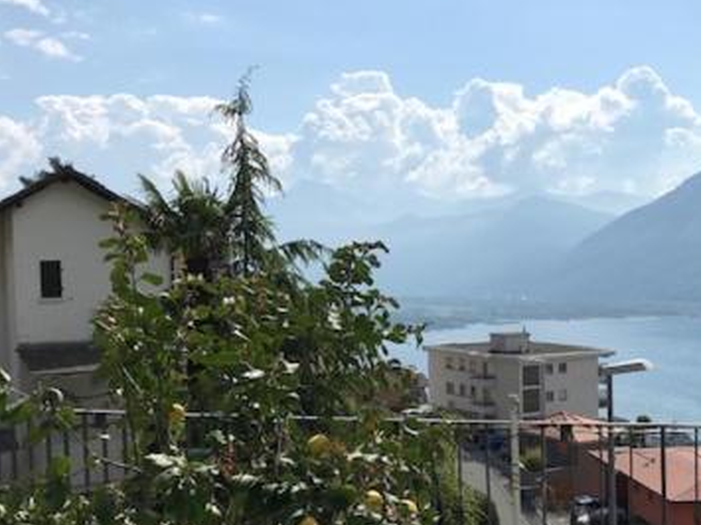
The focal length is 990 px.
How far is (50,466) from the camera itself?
3.08 meters

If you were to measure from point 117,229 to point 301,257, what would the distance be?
16.1 metres

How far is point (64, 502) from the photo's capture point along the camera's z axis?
2.97 m

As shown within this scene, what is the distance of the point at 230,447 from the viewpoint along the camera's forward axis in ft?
9.91

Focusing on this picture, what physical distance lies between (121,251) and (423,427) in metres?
1.26

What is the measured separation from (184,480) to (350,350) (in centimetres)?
106

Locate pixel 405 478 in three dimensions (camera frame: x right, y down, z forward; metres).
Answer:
(0.18, 0.69, 3.13)

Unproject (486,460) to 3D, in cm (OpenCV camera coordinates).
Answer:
(65, 95, 463)

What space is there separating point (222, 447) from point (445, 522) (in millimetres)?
1906

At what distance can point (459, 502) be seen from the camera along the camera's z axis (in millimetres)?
4267

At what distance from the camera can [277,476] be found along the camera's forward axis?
9.28ft

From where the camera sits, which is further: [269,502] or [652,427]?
[652,427]

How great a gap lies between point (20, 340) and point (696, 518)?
27526 millimetres

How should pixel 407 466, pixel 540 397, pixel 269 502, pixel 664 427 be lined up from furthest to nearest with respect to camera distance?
pixel 540 397, pixel 664 427, pixel 407 466, pixel 269 502

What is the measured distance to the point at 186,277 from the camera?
3739 millimetres

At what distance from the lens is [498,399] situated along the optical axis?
72691 millimetres

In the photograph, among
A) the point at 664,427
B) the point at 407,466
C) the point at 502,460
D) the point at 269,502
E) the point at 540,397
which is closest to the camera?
the point at 269,502

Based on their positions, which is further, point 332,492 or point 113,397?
point 113,397

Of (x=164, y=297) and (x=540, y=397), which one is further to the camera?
(x=540, y=397)

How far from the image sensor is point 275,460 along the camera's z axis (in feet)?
9.65

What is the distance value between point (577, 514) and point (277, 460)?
2036 mm

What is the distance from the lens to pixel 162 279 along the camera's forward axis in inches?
146

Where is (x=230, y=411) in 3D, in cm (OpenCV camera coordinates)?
(-38, 47, 314)
